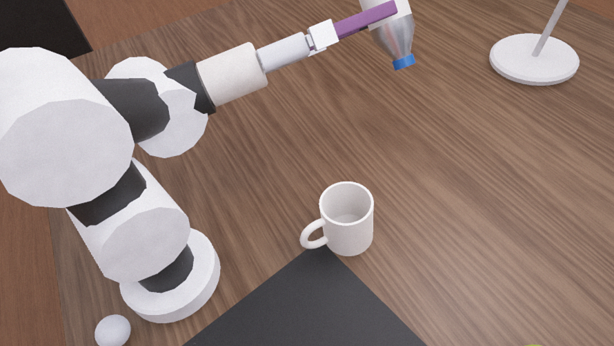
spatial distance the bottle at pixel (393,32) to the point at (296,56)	13 centimeters.
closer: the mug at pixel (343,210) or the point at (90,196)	The point at (90,196).
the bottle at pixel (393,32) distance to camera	54 centimeters.
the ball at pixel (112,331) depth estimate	48 centimeters.
